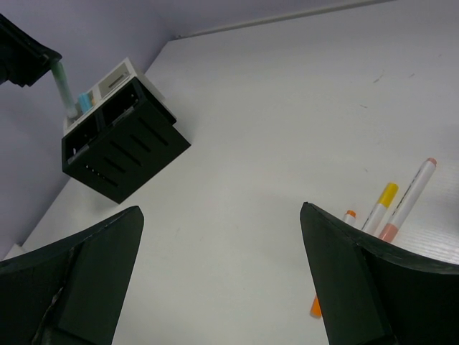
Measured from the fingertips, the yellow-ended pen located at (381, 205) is 23.8 cm away.
